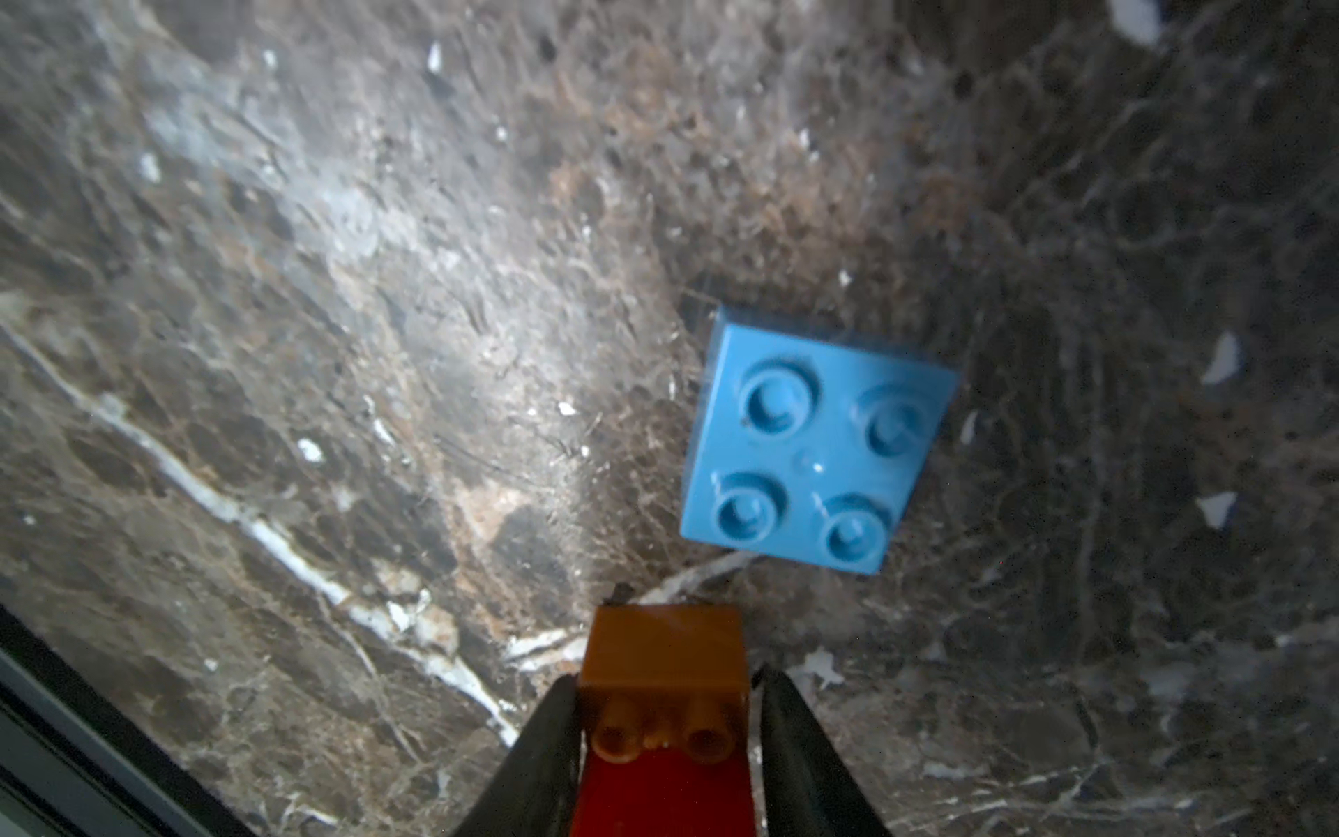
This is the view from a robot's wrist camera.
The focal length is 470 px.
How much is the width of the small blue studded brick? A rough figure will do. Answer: 33 millimeters
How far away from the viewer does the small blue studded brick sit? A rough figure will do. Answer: 65 millimeters
